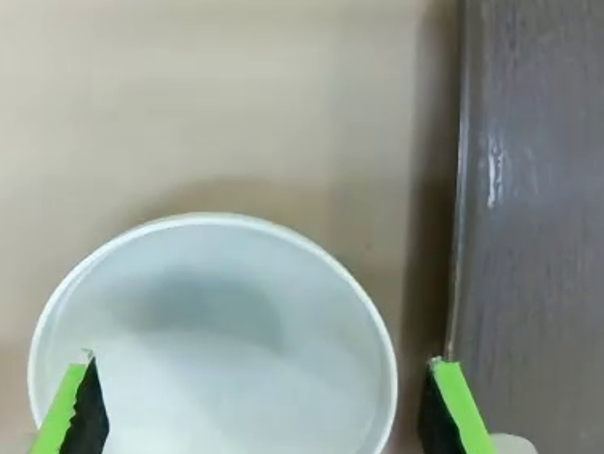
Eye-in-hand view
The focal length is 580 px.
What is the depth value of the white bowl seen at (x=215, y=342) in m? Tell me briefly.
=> 0.214 meters, roughly.
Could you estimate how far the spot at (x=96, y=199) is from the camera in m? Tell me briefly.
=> Around 0.200 meters.
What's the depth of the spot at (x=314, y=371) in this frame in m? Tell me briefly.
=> Maybe 0.215 meters.
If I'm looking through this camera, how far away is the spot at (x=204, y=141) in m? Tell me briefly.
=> About 0.200 meters from the camera.
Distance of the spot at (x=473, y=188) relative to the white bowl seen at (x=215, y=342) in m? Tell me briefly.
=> Around 0.113 meters, point to point.
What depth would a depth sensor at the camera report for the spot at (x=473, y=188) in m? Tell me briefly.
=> 0.210 meters or so.
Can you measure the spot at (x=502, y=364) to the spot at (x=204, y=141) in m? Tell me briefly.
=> It's about 0.149 meters.
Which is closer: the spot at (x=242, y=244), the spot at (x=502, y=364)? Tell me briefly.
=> The spot at (x=242, y=244) sits closer.
